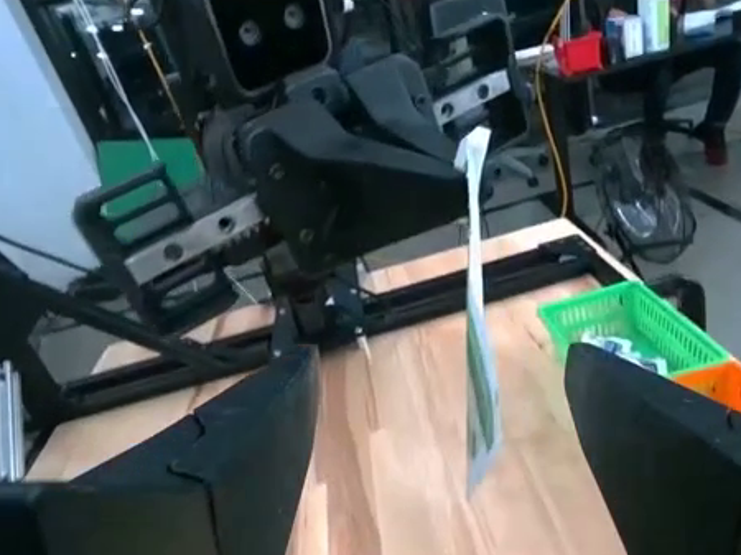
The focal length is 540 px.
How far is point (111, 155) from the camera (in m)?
3.321
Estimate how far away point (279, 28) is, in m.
0.195
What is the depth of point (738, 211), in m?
2.433
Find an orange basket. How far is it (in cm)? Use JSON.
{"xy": [728, 384], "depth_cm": 42.8}
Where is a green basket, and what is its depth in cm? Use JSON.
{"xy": [623, 312], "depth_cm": 56.9}
